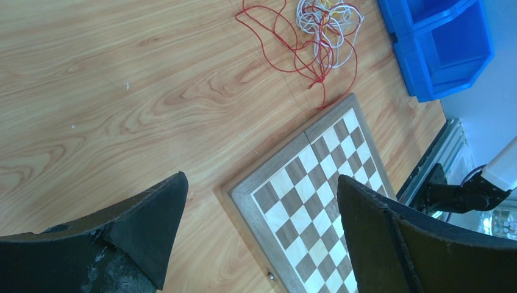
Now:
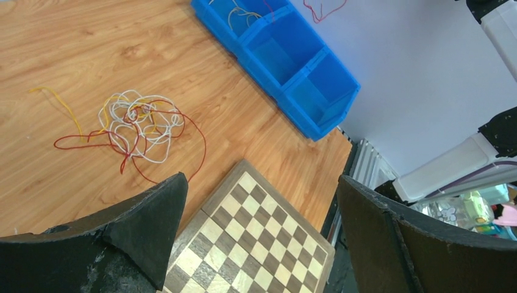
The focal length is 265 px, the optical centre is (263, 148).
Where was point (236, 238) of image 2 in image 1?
[328, 176]
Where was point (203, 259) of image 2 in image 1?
[294, 185]
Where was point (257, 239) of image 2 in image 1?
hidden
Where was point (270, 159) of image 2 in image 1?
[371, 104]
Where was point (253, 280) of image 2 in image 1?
[331, 224]
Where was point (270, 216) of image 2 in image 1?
[362, 165]
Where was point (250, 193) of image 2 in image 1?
[350, 134]
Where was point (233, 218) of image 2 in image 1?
[329, 153]
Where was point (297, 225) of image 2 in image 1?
[381, 184]
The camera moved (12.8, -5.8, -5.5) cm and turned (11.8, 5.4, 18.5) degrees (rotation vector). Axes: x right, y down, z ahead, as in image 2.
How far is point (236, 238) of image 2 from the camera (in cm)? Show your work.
Match in image 1: (328, 176)
Lens distortion: small
With the camera's turn undone = (328, 176) rotated by (-11.8, -5.4, -18.5) degrees = (319, 212)
Disparity in x = 319 - 236 = 83 px
Pixels from centre = 319 - 263 = 56 px
Depth = (focal length * move right - pixels from centre * move ahead) / disparity = (265 * 12.8 - 56 * (-5.5)) / 83 = (3392 - (-308)) / 83 = 3700 / 83 = 44.6 cm
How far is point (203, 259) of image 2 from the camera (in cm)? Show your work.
Match in image 1: (294, 185)
Lens distortion: small
With the camera's turn undone = (294, 185) rotated by (-11.8, -5.4, -18.5) degrees = (290, 233)
Disparity in x = 290 - 203 = 87 px
Pixels from centre = 290 - 263 = 27 px
Depth = (focal length * move right - pixels from centre * move ahead) / disparity = (265 * 12.8 - 27 * (-5.5)) / 87 = (3392 - (-148.5)) / 87 = 3540.5 / 87 = 40.7 cm
